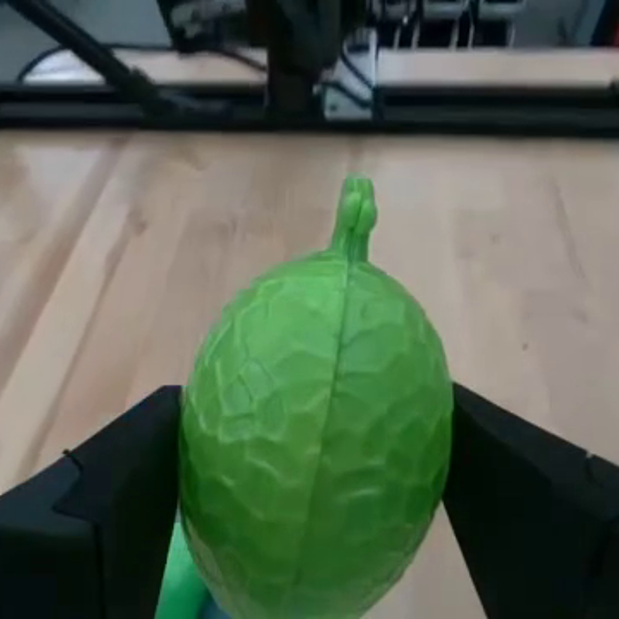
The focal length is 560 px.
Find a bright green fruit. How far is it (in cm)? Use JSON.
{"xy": [315, 422], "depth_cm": 7.7}
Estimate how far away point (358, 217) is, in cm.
9.0
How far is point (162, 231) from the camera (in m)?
0.49
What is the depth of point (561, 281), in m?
0.42
